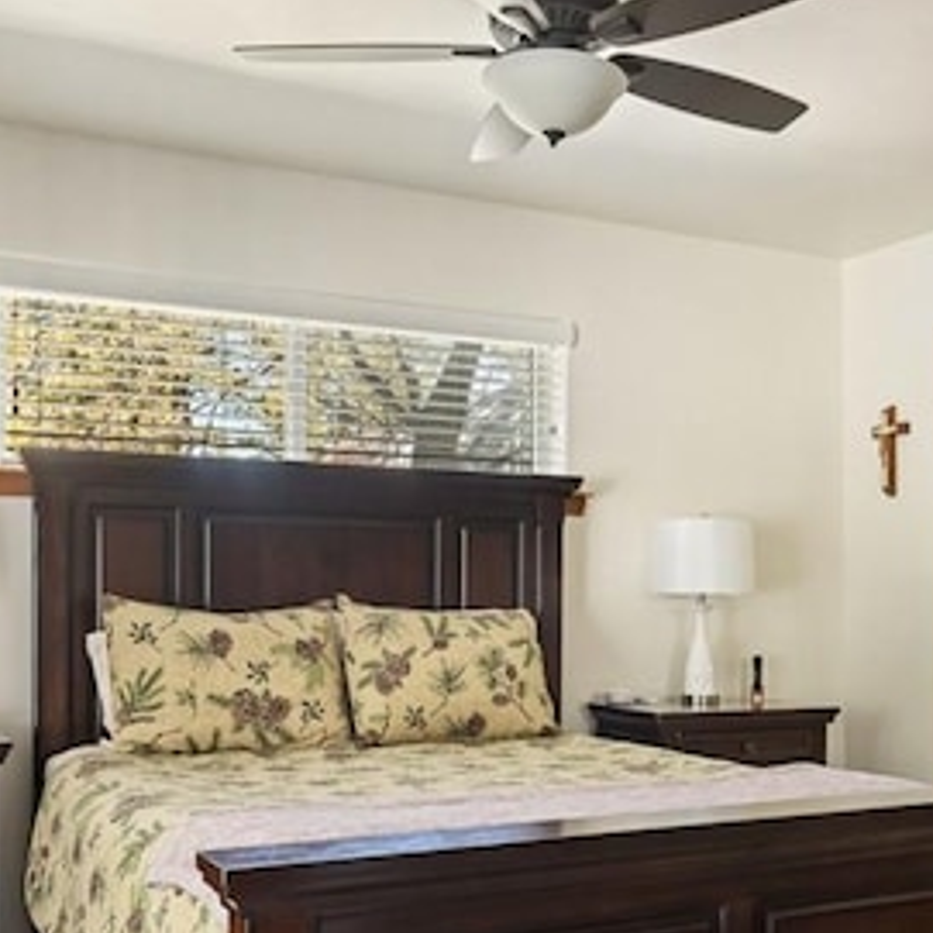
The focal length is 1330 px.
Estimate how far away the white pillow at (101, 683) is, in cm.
383.0
